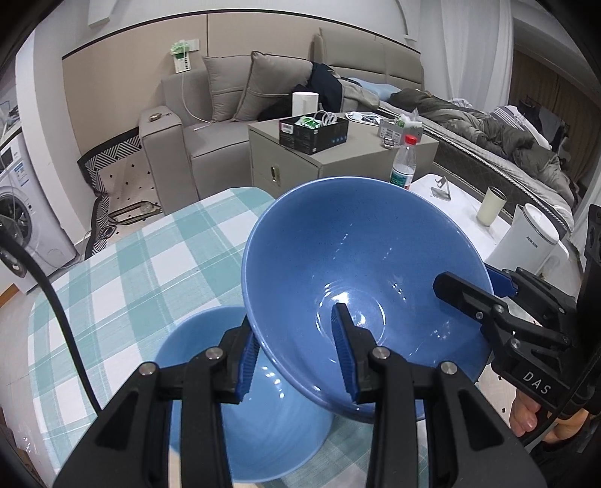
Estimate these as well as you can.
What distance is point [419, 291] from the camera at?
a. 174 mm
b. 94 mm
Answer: a
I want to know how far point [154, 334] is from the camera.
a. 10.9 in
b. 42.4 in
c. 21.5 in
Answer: a
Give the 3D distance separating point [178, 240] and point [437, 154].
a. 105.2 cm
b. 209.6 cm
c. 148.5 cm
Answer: c
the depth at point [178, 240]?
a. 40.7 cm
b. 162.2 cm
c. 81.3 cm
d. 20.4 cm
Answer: a
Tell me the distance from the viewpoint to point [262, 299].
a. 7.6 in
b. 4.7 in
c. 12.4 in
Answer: b
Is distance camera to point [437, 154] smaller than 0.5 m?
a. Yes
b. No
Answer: b
